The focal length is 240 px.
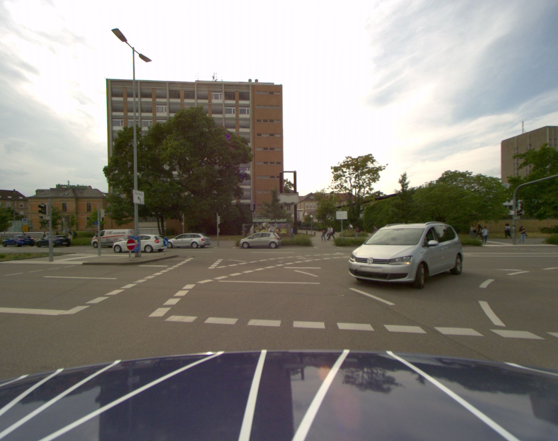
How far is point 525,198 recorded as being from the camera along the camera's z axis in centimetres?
3501

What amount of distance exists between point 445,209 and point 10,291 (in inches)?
1374

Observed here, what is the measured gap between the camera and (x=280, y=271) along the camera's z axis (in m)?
9.82

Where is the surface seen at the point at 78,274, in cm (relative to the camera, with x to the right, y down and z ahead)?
(-818, 220, 933)

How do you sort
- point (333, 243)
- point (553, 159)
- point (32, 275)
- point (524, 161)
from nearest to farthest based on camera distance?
point (32, 275), point (333, 243), point (553, 159), point (524, 161)

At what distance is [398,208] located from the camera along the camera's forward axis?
2322 cm

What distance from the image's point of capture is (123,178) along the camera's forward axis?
30.4 m

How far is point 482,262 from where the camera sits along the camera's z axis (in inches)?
489

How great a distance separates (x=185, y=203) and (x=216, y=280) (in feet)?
87.0

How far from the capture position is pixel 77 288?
698 cm

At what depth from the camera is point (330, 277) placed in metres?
8.55

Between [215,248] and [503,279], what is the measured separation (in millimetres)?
19769

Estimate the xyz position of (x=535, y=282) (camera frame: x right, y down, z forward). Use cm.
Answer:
(752, 184, 763)

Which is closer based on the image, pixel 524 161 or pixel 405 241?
pixel 405 241

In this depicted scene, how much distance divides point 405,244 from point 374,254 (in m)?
1.87

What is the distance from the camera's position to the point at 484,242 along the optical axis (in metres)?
24.1

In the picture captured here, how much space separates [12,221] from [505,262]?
55778 millimetres

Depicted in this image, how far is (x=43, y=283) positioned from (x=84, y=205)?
7652 cm

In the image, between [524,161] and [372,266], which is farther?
[524,161]

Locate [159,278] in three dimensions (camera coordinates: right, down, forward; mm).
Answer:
(-4372, 2108, 8557)

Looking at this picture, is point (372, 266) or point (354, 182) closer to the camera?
point (372, 266)

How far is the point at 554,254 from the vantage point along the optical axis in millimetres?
15761

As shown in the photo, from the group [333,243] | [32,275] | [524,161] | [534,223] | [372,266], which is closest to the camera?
[372,266]
